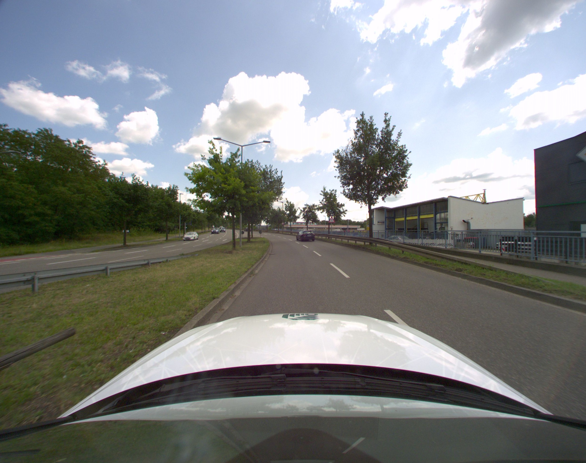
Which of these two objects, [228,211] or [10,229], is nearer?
[228,211]

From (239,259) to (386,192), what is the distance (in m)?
12.6

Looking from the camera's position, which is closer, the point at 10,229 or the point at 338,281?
the point at 338,281

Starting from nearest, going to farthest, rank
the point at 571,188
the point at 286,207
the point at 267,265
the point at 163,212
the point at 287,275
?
1. the point at 287,275
2. the point at 267,265
3. the point at 571,188
4. the point at 163,212
5. the point at 286,207

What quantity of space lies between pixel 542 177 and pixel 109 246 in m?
40.2

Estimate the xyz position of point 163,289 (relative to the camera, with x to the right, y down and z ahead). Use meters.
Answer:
(-3.36, 1.46, 5.51)

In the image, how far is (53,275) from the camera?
6.02 meters

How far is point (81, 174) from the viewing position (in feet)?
94.4

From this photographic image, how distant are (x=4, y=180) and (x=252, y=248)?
25681 mm

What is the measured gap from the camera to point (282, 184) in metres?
26.7

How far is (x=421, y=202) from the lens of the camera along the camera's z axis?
31226 millimetres

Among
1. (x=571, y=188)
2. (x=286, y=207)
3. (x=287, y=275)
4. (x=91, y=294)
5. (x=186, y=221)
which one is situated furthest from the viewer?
(x=286, y=207)

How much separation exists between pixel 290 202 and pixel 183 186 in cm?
4053

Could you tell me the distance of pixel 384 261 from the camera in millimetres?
10022

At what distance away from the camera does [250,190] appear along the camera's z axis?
14554 millimetres

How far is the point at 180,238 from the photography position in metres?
40.0

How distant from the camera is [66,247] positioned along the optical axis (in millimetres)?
22678

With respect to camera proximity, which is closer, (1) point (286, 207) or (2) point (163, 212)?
(2) point (163, 212)

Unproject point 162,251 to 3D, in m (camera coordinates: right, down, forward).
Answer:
(-11.92, 1.81, 19.38)

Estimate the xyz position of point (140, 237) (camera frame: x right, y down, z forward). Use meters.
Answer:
(-26.93, 1.33, 37.81)

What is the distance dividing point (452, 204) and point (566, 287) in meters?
26.6

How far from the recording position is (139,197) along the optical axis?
80.7 feet

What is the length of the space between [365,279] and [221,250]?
12872 millimetres
